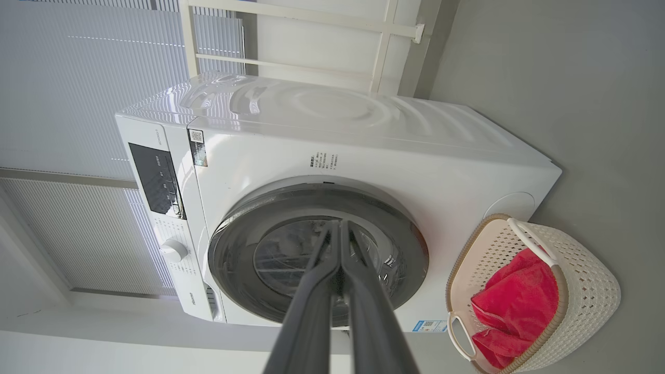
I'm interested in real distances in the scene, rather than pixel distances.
**Question:** How far does point 584,166 sit from point 576,42? Answer in a sentence.
**Answer:** It comes to 27.5 cm.

**Question:** How far into the scene is point 359,47, counting from the camera? Tell me briefly.
**Answer:** Looks like 110.2 cm.

**Question:** When you look at this photo, can you tell me which of the two, point 576,42 or point 615,173, is positioned farther away from the camera that took it? Answer in a sentence.
**Answer:** Point 576,42 is the more distant one.

**Question:** What's the depth to point 413,174? Answer in a sentence.
**Answer:** It's 45.9 cm away.

**Question:** Give the 3D distance separating point 413,174 and point 224,201. Tell me briefly.
**Answer:** Approximately 36.0 cm.

**Question:** Depth estimate for point 548,268, please. Tell me briefly.
**Answer:** 42.6 cm, roughly.

**Question:** What is the distance between the camera and point 224,201? Tell me briefly.
**Answer:** Depth: 49.4 cm.

